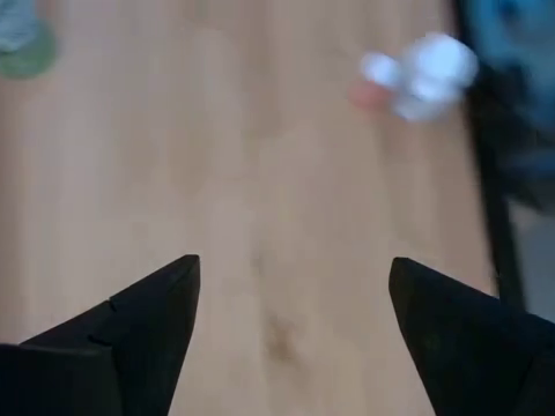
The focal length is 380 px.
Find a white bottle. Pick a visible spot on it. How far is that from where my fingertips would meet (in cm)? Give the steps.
Where the fingertips would meet: pixel (296, 277), depth ~ 11.0 cm
White bottle: pixel (429, 79), depth ~ 32.5 cm
Ahead = object depth - fingertip depth = 32.5 - 11.0 = 21.5 cm
Right of the fingertips ~ 13.6 cm
Down from the fingertips ~ -13.5 cm
Total distance = sqrt(ahead**2 + right**2 + down**2) = sqrt(21.5**2 + 13.6**2 + (-13.5)**2) = 28.8 cm
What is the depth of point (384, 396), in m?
0.363
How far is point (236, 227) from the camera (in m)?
0.390
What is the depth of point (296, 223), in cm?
38.9
